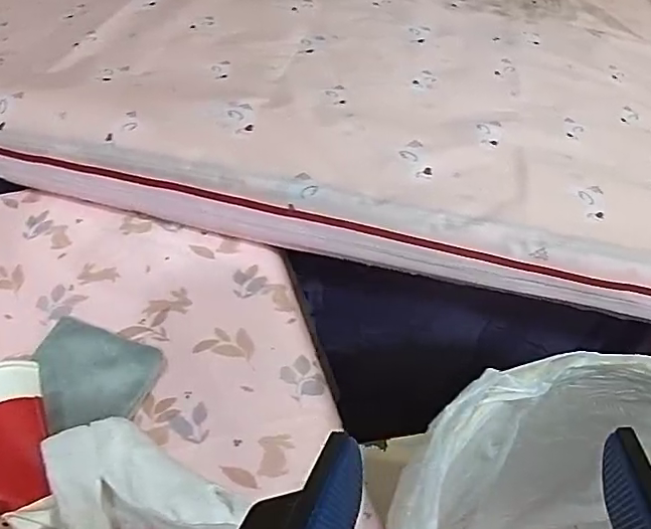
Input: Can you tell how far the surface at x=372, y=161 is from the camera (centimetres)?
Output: approx. 40.4 cm
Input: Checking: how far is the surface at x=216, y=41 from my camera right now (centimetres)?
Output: approx. 51.6 cm
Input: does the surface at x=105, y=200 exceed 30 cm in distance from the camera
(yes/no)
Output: yes
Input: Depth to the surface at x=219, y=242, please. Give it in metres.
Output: approx. 0.400 m
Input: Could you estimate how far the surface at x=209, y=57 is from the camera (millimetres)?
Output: approx. 498 mm
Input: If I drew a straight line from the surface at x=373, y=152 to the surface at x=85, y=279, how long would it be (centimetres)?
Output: approx. 20.7 cm
